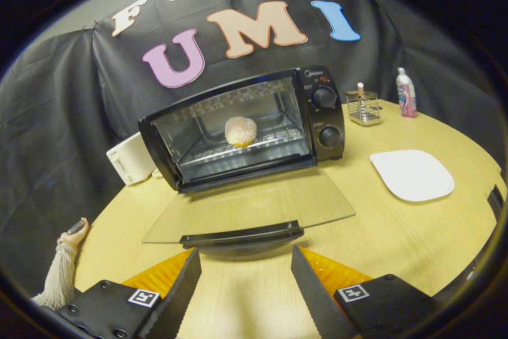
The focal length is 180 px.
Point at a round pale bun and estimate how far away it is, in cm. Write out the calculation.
Position in the image: (240, 131)
Endpoints: (224, 131), (257, 131)
Apparent size = 257 - 224 = 33 px
Physical size ≈ 5.8 cm
Depth = focal length · physical size / apparent size = 180 · 5.8 / 33 = 31.6 cm
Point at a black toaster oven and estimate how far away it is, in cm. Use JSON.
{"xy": [326, 116], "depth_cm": 25.8}
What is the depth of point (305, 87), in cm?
23.3
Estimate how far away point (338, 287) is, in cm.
7.6
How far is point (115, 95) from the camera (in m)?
0.687
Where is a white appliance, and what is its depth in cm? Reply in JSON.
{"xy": [130, 158], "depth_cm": 51.6}
